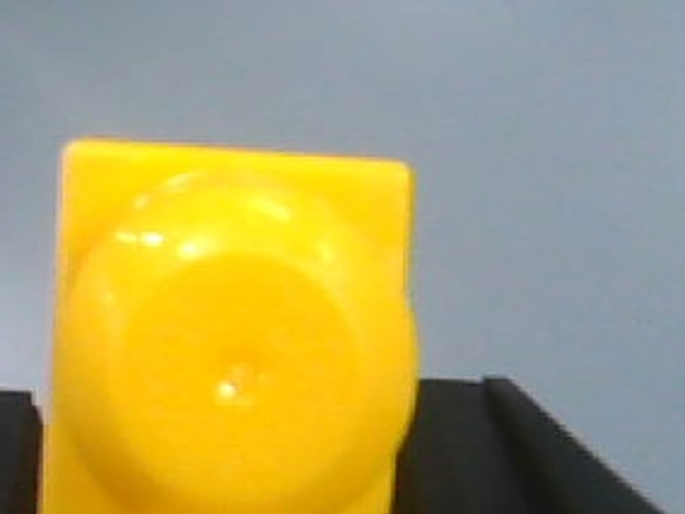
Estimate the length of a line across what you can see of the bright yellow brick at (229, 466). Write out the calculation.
Real size: about 3.2 cm
Edge pixels: (41, 453), (394, 478)
Size in pixels = sqrt((394 - 41)^2 + (478 - 453)^2) = 354 px
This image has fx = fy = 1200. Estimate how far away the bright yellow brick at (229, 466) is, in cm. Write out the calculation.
Depth = focal length * real size / size in pixels = 1200 * 3.2 / 354 = 10.8 cm
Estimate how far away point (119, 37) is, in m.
1.301
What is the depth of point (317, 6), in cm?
133.8
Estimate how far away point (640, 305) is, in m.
1.199
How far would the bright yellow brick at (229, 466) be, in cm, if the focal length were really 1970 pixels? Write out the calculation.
Depth = focal length * real size / size in pixels = 1970 * 3.2 / 354 = 17.8 cm
